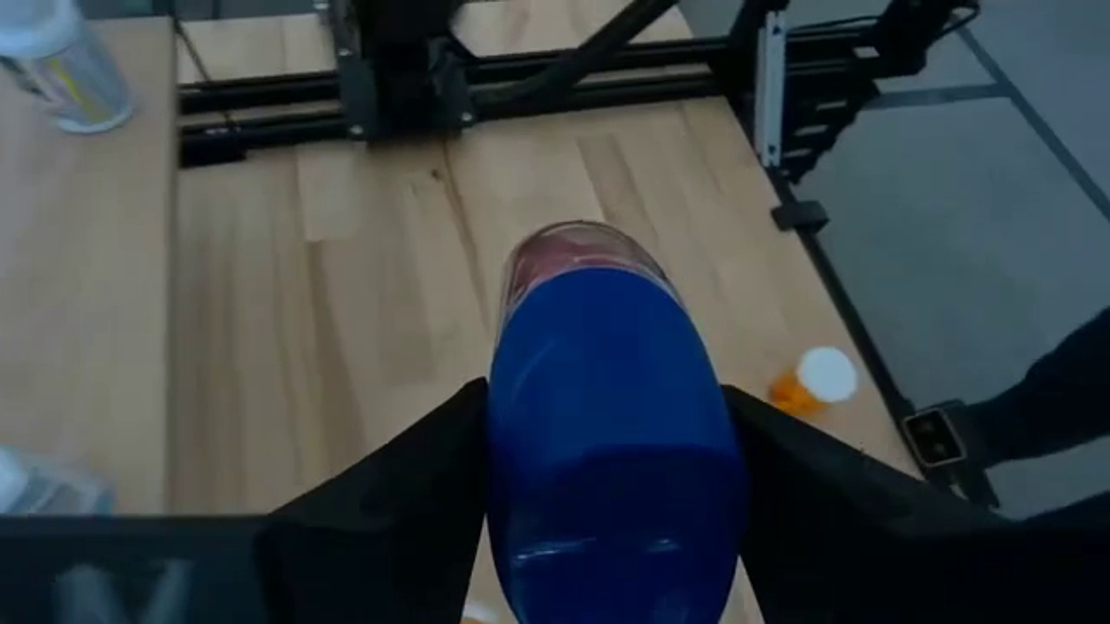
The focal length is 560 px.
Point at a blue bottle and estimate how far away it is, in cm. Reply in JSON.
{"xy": [618, 479], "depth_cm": 7.8}
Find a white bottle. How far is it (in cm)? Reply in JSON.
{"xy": [56, 59], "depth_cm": 31.1}
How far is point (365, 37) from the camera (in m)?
0.46
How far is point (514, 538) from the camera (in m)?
0.08
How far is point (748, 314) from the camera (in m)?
0.53
